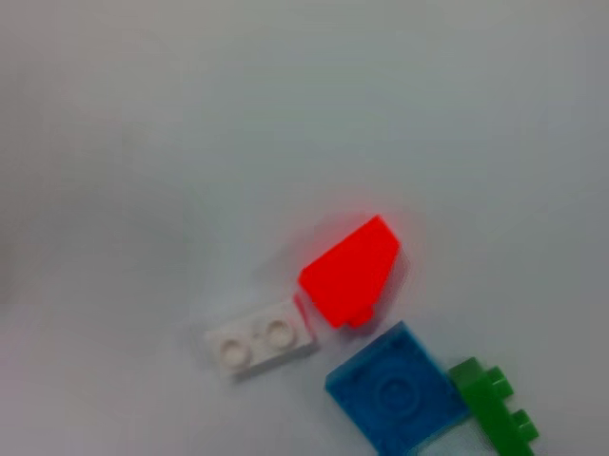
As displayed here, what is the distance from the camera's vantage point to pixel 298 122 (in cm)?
17.6

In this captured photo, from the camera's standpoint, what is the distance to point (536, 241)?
0.17 metres

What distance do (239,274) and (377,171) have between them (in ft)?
0.18

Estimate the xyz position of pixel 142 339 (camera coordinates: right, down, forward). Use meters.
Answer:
(-0.051, 0.035, 0.191)

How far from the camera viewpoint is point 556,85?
0.550 ft

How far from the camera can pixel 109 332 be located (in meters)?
0.19

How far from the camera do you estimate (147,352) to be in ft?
0.63

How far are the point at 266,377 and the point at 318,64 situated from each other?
0.329ft

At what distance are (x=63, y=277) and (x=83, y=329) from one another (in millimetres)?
18

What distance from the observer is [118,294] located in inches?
7.46

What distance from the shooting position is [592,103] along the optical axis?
167 mm

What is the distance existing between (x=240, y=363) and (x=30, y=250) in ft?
0.26

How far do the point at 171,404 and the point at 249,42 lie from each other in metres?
0.12

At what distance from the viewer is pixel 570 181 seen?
0.17 m

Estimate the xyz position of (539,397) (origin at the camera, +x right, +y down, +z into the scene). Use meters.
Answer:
(0.074, 0.051, 0.181)

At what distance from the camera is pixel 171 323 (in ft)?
0.62

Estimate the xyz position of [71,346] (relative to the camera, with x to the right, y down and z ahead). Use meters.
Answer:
(-0.075, 0.038, 0.194)

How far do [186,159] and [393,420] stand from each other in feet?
0.34
